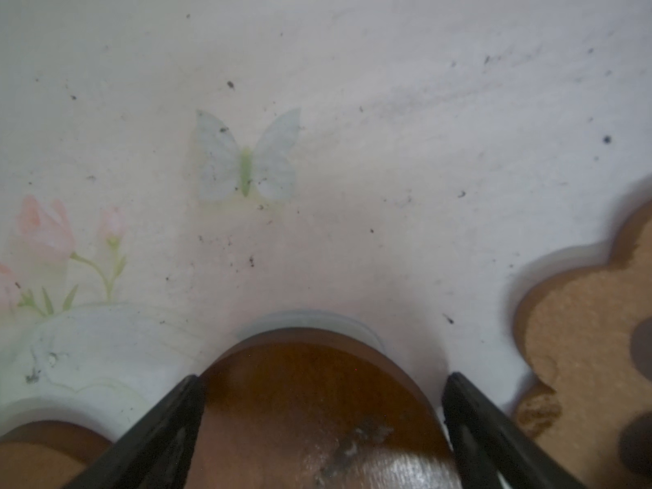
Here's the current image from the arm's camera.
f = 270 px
[request] How far is the plain brown disc @ (319, 416) from where the picture was taken?
[reply] 8.8 centimetres
[request] I need to line up with the plain brown disc @ (319, 416). How far sideways?
[reply] left 0.1 centimetres
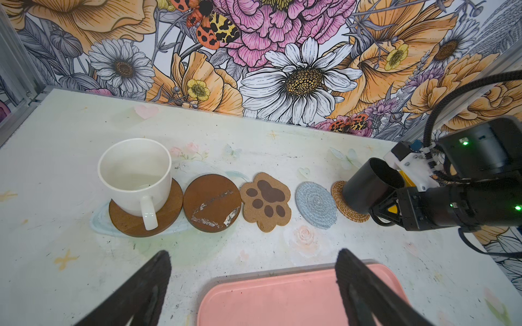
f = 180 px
[request] How far is the black cup from where the picture was taken?
[reply] 36.6 centimetres
[request] I need to line up with the brown coaster @ (213, 198). How far sideways?
[reply] left 7.6 centimetres
